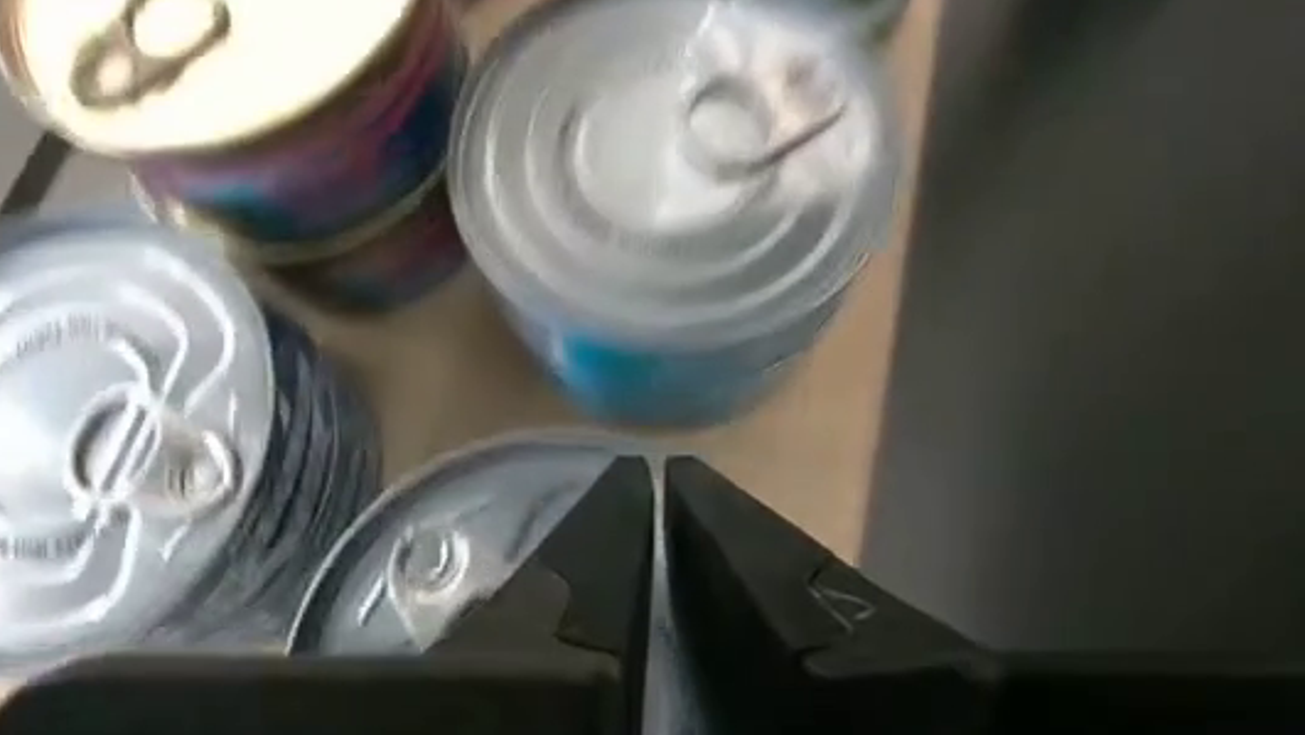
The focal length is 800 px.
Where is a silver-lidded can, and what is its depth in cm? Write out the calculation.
Position in the image: (672, 170)
Edge pixels: (500, 294), (876, 65)
Size in the image = √((876 - 500)² + (294 - 65)²) = 440 px
Real size ≈ 8.4 cm
Distance = focal length · real size / size in the image = 800 · 8.4 / 440 = 15.3 cm
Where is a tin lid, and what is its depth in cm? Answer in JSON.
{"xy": [192, 13], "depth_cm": 14.4}
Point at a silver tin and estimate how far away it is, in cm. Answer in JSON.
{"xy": [460, 522], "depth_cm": 12.9}
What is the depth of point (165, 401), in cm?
14.3
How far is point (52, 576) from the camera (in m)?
0.134
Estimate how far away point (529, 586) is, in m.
0.068
